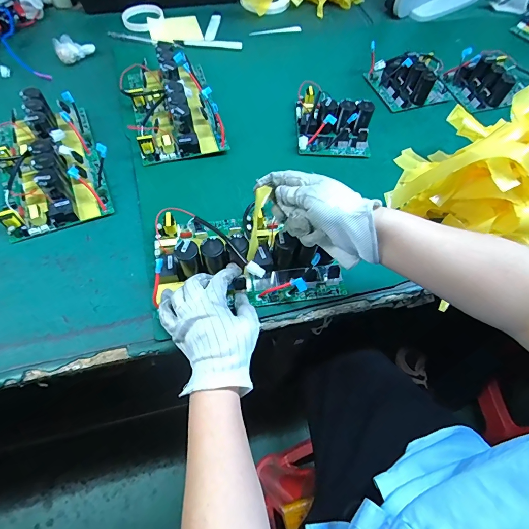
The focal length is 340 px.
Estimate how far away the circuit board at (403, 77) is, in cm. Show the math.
Edge pixels: (363, 74), (441, 74)
Real span: about 14.9 cm
Span in pixels = 441 - 363 = 78 px
Depth = focal length * real span / span in pixels = 340 * 14.9 / 78 = 64.9 cm
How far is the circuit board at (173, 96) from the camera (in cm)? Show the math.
Edge pixels: (159, 42), (196, 157)
Real span: about 20.5 cm
Span in pixels = sqrt((196 - 159)^2 + (157 - 42)^2) = 121 px
Depth = focal length * real span / span in pixels = 340 * 20.5 / 121 = 57.6 cm
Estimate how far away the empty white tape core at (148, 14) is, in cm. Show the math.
Edge pixels: (121, 17), (164, 17)
Real span: about 9.4 cm
Span in pixels = 164 - 121 = 43 px
Depth = focal length * real span / span in pixels = 340 * 9.4 / 43 = 74.3 cm
